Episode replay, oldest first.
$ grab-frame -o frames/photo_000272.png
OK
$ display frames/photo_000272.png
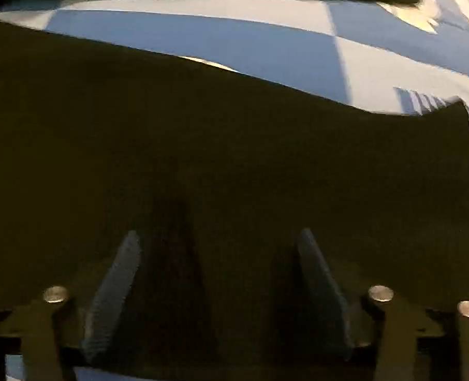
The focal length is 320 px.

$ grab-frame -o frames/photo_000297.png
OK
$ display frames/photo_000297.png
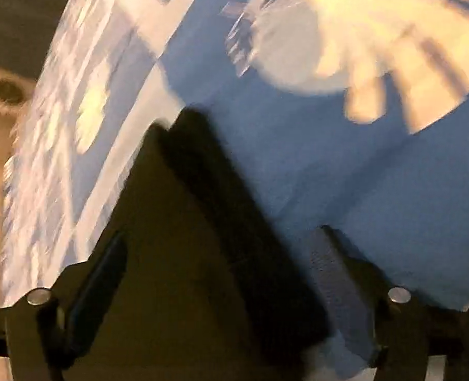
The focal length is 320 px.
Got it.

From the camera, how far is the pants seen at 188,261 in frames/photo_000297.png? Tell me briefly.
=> 5.7 inches.
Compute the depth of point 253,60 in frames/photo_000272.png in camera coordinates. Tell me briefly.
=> Roughly 7.9 inches.
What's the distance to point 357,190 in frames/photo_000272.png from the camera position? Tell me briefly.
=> Around 6.1 inches.
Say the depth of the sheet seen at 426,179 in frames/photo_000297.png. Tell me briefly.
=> Around 3.1 inches.
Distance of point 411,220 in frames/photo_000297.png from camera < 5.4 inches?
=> yes
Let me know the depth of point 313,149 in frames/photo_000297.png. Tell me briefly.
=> About 4.2 inches from the camera.
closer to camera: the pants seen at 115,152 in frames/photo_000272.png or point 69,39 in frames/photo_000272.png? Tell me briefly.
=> The pants seen at 115,152 in frames/photo_000272.png, I think.
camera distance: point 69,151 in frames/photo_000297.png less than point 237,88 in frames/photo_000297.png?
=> no
